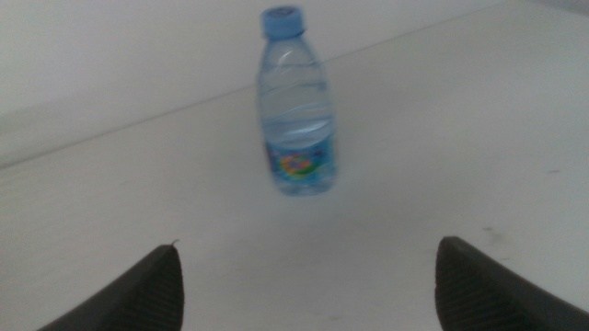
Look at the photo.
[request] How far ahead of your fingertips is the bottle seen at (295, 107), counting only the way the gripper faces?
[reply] 22.2 centimeters.
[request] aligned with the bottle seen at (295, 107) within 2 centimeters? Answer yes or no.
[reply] Yes.
